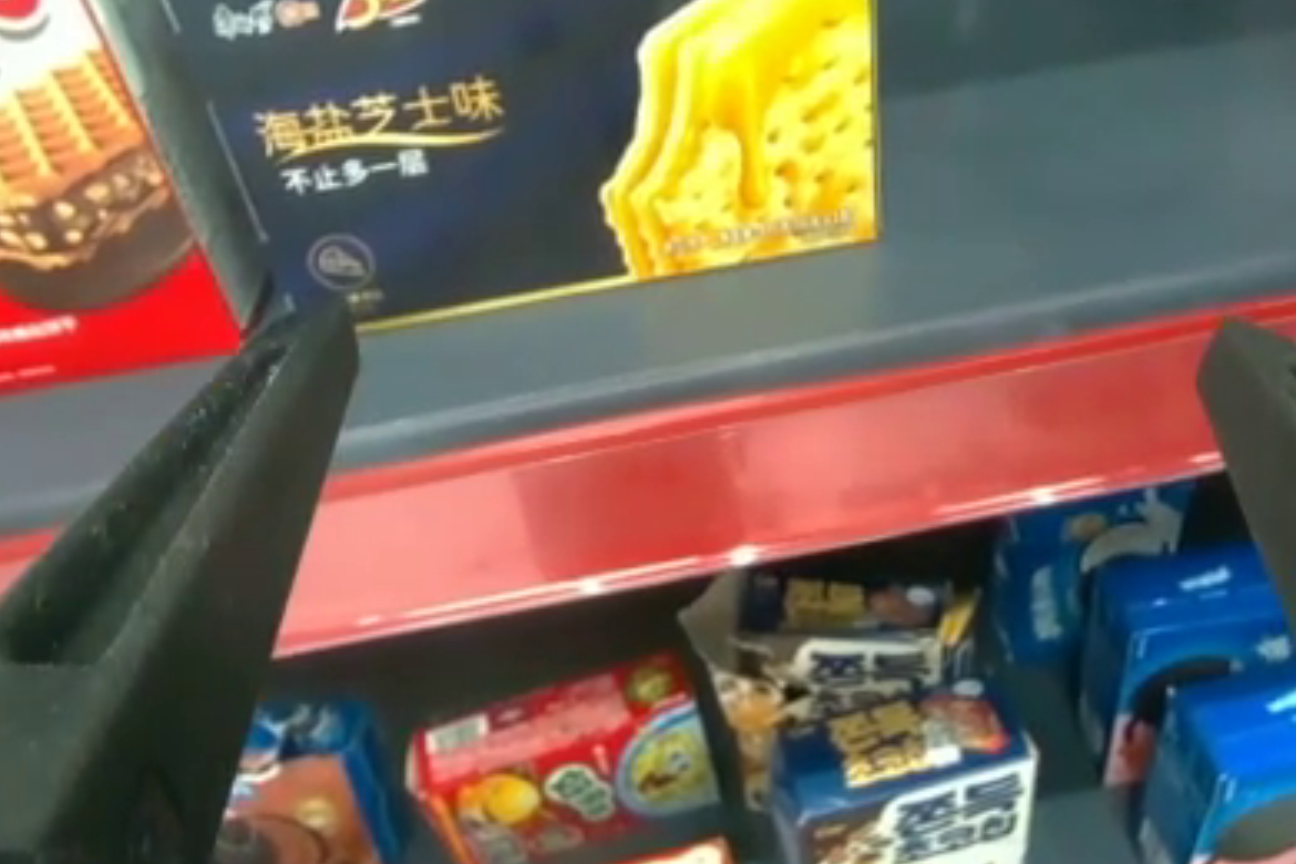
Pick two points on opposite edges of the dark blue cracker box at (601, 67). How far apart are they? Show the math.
Physical size ≈ 15.3 cm
Edges: (220, 132), (875, 22)
Apparent size = √((875 − 220)² + (132 − 22)²) = 664 px
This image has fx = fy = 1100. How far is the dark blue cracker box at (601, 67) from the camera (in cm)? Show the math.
Depth = focal length × physical size / apparent size = 1100 × 15.3 / 664 = 25.3 cm
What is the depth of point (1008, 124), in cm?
33.9
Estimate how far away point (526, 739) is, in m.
0.53
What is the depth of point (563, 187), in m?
0.27
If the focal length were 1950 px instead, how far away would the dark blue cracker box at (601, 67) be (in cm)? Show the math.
Depth = focal length × physical size / apparent size = 1950 × 15.3 / 664 = 44.9 cm
